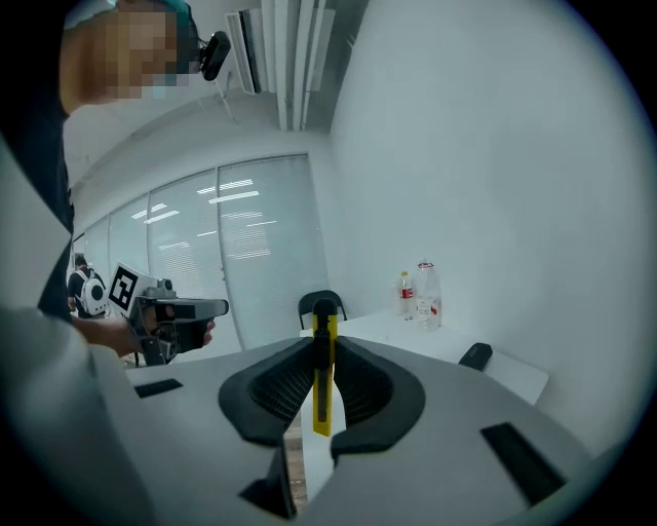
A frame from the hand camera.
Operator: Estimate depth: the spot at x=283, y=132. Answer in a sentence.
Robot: The camera sees the spot at x=283, y=132 at a depth of 161.2 centimetres.
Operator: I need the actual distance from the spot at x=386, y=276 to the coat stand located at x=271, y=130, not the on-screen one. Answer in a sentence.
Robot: I can't spot any coat stand.
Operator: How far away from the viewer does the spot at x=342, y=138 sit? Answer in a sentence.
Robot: Seen from the camera, the spot at x=342, y=138 lies at a depth of 129.6 centimetres.
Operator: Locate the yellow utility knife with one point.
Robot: x=322, y=396
